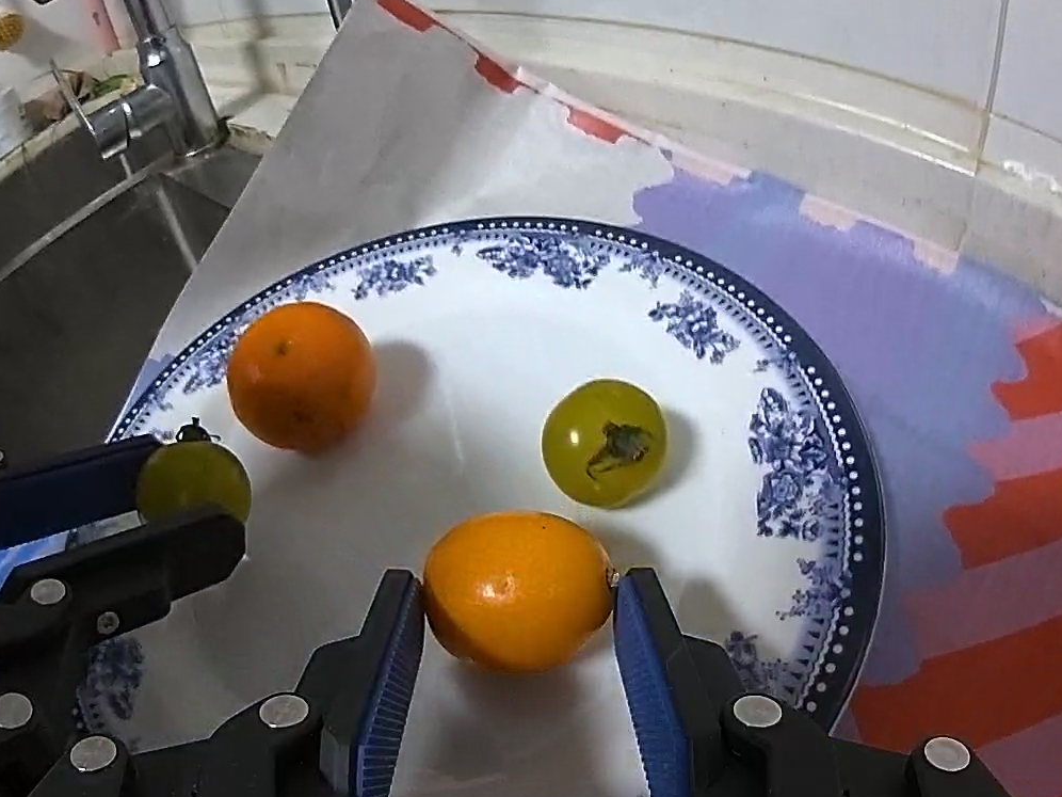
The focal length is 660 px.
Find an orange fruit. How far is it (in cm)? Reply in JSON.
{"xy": [517, 591], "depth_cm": 11.1}
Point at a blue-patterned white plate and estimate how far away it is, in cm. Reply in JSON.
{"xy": [819, 445], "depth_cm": 14.5}
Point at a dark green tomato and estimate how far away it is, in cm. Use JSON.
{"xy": [195, 479], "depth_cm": 13.6}
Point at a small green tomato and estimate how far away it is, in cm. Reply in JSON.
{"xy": [606, 442], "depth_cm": 14.0}
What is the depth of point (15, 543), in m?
0.118
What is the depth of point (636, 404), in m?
0.144
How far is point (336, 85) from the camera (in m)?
0.222
